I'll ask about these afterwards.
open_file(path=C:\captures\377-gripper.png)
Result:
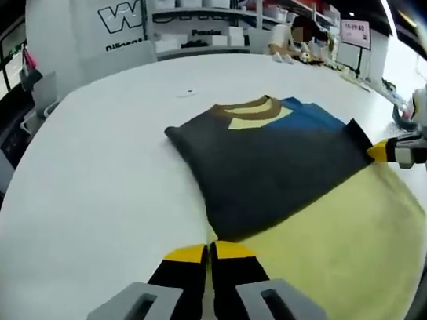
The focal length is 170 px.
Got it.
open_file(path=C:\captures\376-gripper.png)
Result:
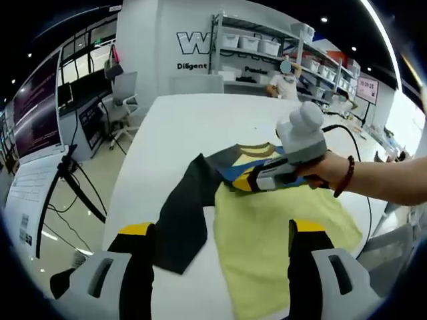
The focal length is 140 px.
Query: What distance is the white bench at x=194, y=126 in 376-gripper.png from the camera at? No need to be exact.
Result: 536 millimetres
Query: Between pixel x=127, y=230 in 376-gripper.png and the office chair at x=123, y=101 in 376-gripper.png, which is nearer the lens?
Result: pixel x=127, y=230 in 376-gripper.png
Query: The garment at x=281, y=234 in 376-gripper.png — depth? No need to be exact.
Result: 225 millimetres
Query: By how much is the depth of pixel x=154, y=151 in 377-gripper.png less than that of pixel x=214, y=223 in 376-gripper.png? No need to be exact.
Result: 48 millimetres
